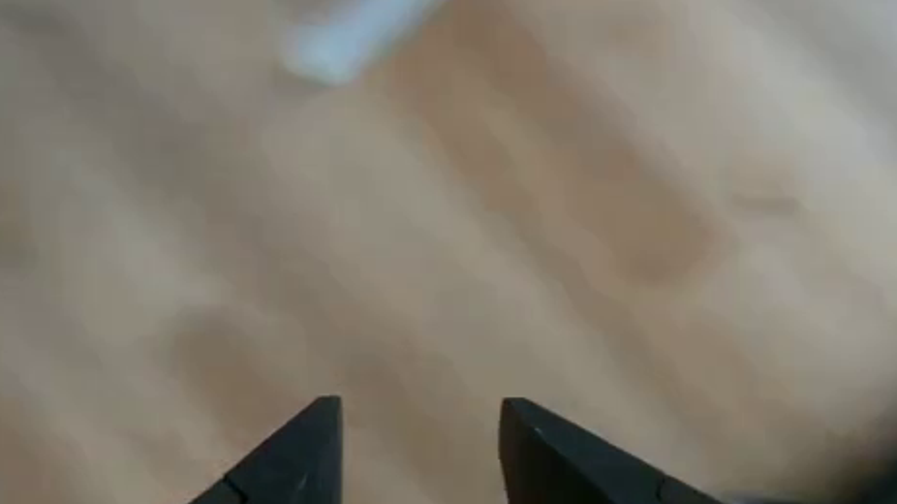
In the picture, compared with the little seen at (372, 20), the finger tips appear lower.
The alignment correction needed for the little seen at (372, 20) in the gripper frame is 1.1 centimetres left and 7.6 centimetres up.
